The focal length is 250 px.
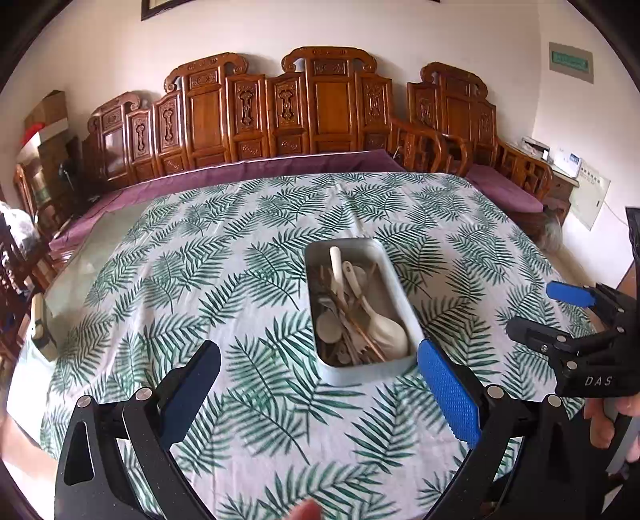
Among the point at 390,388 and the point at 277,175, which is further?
the point at 277,175

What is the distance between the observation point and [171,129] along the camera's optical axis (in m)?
1.073

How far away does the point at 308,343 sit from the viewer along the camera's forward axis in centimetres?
31.4

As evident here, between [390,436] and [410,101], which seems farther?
[410,101]

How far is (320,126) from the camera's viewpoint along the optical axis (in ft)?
3.874

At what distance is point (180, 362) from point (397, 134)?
4.541 ft

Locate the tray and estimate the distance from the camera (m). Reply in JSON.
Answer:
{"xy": [362, 374], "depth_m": 0.247}

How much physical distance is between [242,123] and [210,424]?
1372 millimetres

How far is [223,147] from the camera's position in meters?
1.177

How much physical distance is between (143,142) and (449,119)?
1.913m

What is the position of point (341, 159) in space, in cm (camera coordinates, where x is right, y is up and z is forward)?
(10.5, 55.8, 112.5)

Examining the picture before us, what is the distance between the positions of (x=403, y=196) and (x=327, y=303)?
0.425 m

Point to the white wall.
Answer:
(360,28)

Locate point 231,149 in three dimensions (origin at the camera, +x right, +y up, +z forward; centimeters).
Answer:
(-49.0, 68.8, 118.8)

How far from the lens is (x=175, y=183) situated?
1.064 m

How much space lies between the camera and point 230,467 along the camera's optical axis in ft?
0.626

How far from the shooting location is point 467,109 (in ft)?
3.656

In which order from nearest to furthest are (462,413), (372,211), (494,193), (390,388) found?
1. (462,413)
2. (390,388)
3. (372,211)
4. (494,193)

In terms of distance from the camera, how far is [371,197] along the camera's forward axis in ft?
1.985
